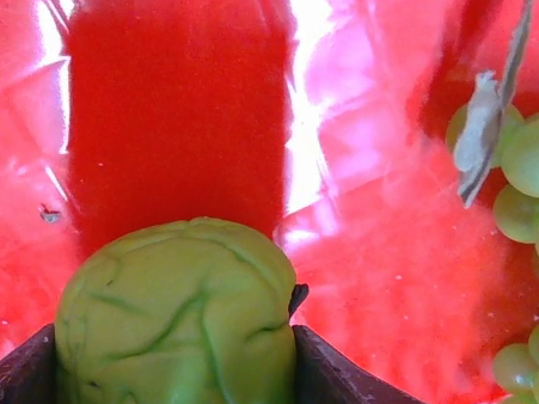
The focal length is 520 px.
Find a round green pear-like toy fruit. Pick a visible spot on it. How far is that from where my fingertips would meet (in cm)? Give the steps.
Where the fingertips would meet: pixel (181, 334), depth ≈ 14.9 cm
Round green pear-like toy fruit: pixel (171, 325), depth ≈ 11.6 cm
Ahead = object depth − fingertip depth = 11.6 − 14.9 = -3.3 cm
Right of the fingertips ≈ -0.1 cm
Down from the fingertips ≈ -0.6 cm
Straight-line distance = √(ahead² + right² + down²) = √((-3.3)² + (-0.1)² + (-0.6)²) = 3.4 cm
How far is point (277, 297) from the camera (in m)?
0.126
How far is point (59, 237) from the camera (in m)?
0.163
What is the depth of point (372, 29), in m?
0.132
